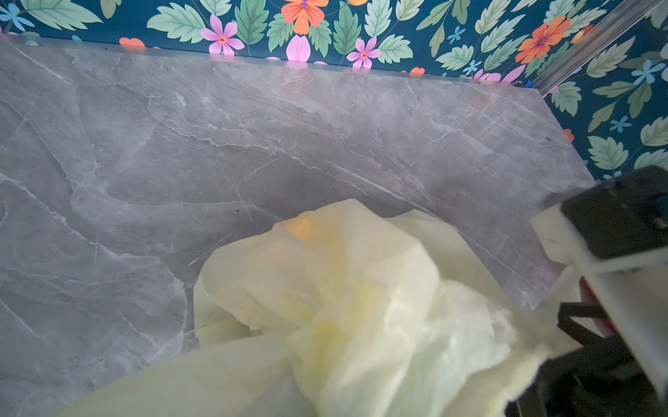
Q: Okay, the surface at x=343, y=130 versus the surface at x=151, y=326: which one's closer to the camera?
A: the surface at x=151, y=326
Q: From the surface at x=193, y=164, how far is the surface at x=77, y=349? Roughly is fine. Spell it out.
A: eight inches
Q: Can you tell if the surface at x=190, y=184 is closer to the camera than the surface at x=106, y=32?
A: yes
